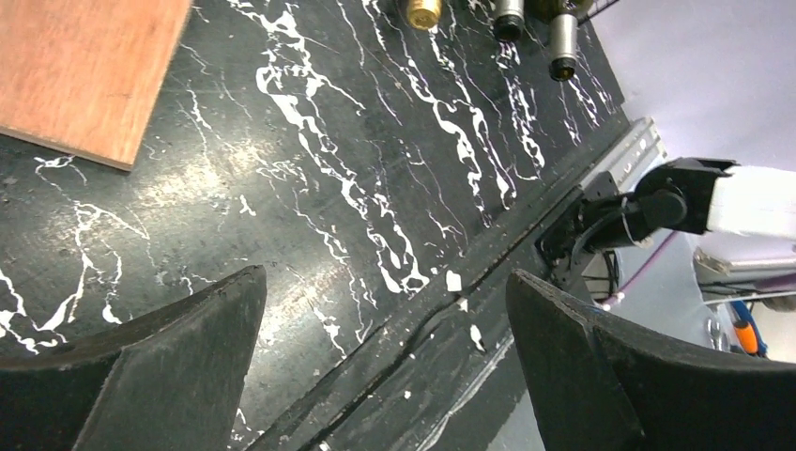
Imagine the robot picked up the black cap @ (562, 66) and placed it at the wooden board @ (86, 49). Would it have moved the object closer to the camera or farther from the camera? closer
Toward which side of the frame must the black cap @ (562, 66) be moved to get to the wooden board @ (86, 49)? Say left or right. left
